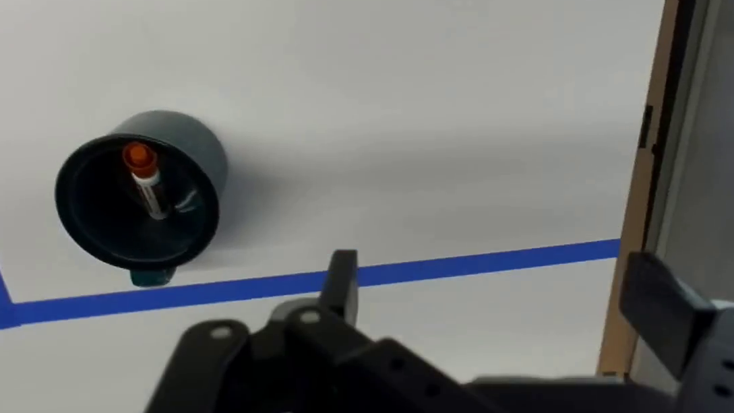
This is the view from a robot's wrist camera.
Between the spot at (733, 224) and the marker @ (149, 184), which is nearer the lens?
The marker @ (149, 184), it seems.

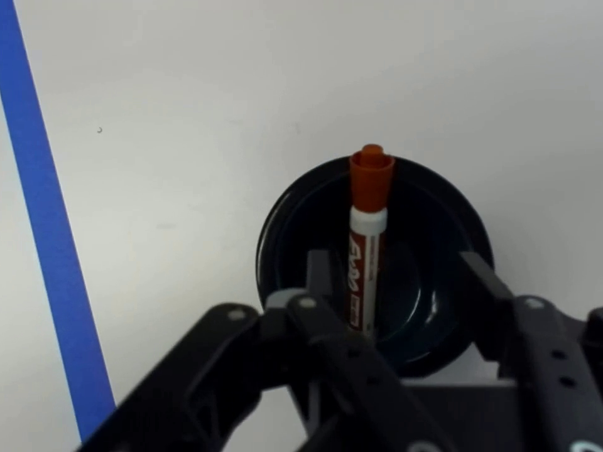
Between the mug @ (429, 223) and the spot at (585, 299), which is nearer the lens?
The mug @ (429, 223), it seems.

